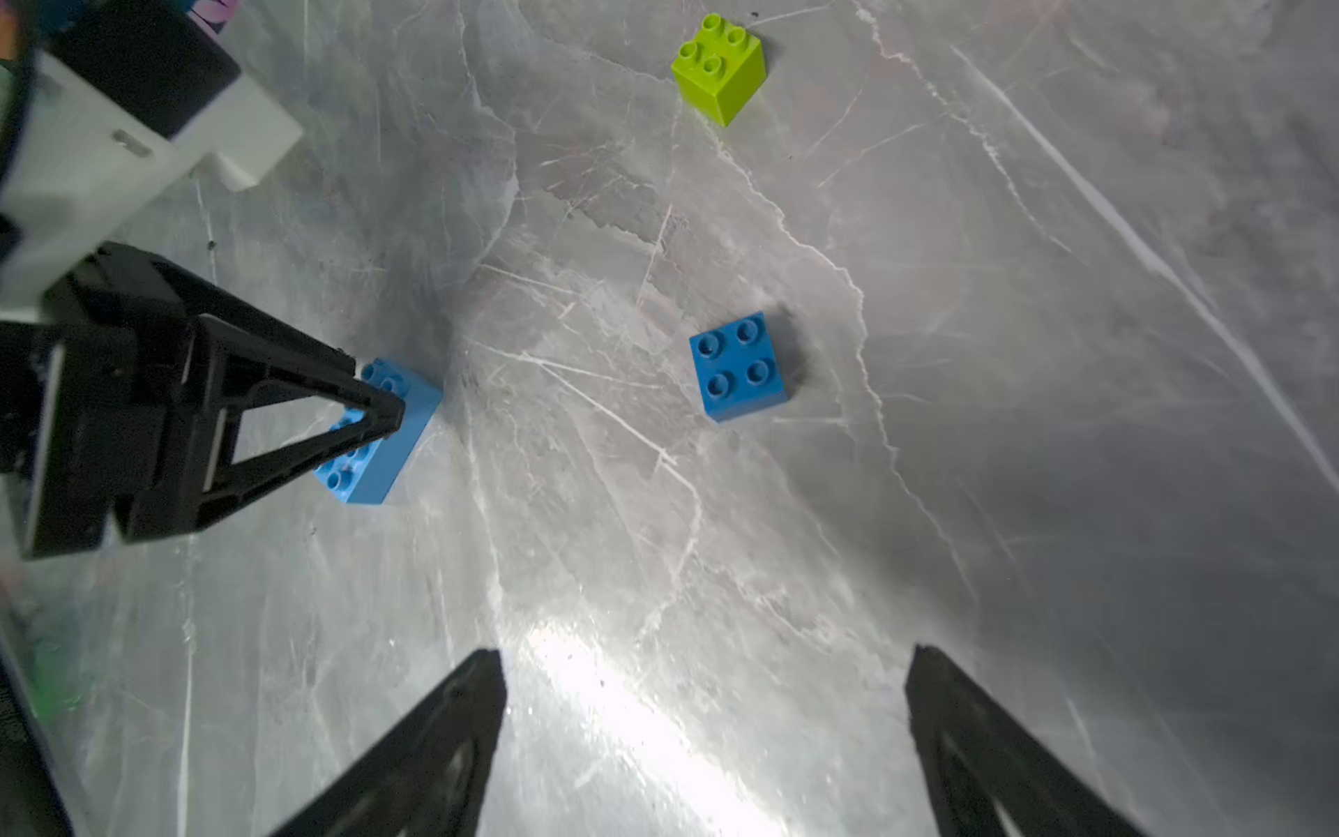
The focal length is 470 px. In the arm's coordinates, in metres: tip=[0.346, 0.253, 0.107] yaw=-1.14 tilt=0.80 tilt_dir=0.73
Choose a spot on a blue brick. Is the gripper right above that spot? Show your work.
Blue brick: at (741, 385)
Going straight down, the gripper lands at: (761, 620)
Offset right in the image ≈ -0.001 m
Offset up in the image ≈ 0.081 m
Image right, in the arm's axes = (cos(yaw), sin(yaw)) = (cos(-1.14), sin(-1.14)) = (0.418, -0.909)
Image up, in the arm's axes = (-sin(yaw), cos(yaw)) = (0.909, 0.418)
Move = offset right · image right + offset up · image up = -0.001 · (0.418, -0.909) + 0.081 · (0.909, 0.418) = (0.073, 0.035) m
Target = tip + move = (0.346, 0.253) + (0.073, 0.035) = (0.419, 0.288) m
Distance to move = √(0.073² + 0.035²) = 0.081 m
Lined up (within 0.02 m)? 0.081 ≥ 0.02, so no
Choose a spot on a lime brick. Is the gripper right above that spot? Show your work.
Lime brick: at (718, 68)
Going straight down, the gripper lands at: (761, 620)
Offset right in the image ≈ -0.008 m
Offset up in the image ≈ 0.218 m
Image right, in the arm's axes = (cos(yaw), sin(yaw)) = (cos(-1.14), sin(-1.14)) = (0.418, -0.909)
Image up, in the arm's axes = (-sin(yaw), cos(yaw)) = (0.909, 0.418)
Move = offset right · image right + offset up · image up = -0.008 · (0.418, -0.909) + 0.218 · (0.909, 0.418) = (0.195, 0.098) m
Target = tip + move = (0.346, 0.253) + (0.195, 0.098) = (0.541, 0.351) m
Distance to move = √(0.195² + 0.098²) = 0.218 m
Lined up (within 0.02 m)? 0.218 ≥ 0.02, so no
